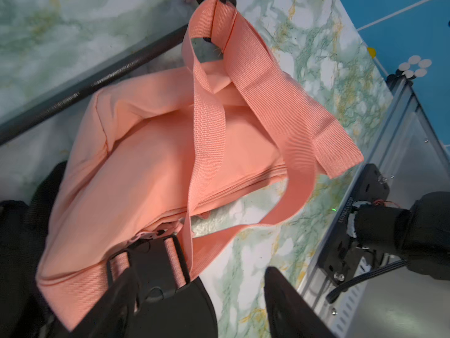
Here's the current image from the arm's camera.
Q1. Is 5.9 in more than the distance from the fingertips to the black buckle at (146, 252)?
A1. yes

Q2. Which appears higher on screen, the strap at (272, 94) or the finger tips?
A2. the strap at (272, 94)

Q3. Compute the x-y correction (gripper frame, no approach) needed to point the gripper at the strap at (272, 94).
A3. right 2.8 in; up 2.1 in

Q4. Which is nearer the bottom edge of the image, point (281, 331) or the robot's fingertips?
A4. point (281, 331)

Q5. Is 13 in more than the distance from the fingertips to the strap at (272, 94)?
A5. yes

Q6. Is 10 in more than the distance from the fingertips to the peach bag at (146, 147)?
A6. yes

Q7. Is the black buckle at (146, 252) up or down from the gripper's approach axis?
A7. down

